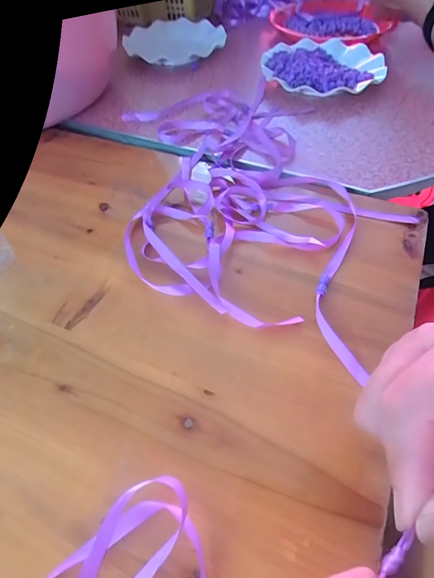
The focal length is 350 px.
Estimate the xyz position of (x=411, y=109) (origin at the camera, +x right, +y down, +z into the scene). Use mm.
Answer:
(274, -252, 496)

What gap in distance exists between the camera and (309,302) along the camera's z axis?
0.990ft

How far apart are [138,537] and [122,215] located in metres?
0.29

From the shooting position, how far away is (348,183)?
40.1cm

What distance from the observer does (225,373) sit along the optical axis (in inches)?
10.57

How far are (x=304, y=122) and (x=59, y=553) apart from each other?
0.53 m

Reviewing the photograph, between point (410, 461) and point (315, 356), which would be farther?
point (315, 356)

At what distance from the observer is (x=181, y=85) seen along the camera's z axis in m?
0.59

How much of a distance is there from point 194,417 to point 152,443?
33 millimetres

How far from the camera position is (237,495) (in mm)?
220

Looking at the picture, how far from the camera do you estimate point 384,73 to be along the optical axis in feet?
1.75

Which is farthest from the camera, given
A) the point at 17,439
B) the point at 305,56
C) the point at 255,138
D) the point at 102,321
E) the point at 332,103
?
the point at 305,56

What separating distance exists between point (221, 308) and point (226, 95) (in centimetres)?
40.1

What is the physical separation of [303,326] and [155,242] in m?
0.16

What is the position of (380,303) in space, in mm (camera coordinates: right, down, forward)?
(139, 12, 301)

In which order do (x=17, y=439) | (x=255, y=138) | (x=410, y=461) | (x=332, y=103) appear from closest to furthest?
(x=410, y=461) → (x=17, y=439) → (x=255, y=138) → (x=332, y=103)

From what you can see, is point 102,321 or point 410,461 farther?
point 102,321

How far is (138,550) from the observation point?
20.6 cm

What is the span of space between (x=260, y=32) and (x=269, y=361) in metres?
0.71

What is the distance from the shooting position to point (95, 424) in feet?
0.82

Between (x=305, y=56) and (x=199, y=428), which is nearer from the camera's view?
(x=199, y=428)

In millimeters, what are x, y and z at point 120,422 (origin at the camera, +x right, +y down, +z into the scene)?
(-69, 95, 252)

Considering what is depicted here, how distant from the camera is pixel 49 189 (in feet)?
1.39
